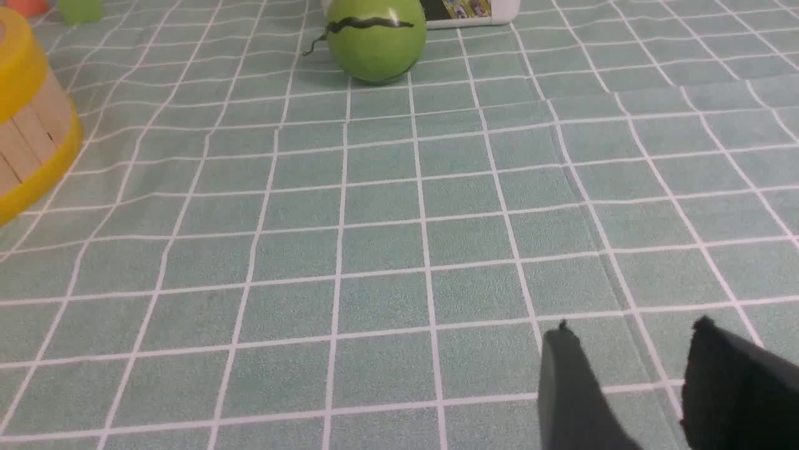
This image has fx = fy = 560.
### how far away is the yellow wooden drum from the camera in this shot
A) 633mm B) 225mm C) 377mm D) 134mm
C) 377mm

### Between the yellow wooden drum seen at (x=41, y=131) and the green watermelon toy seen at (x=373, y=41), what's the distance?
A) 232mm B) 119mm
A) 232mm

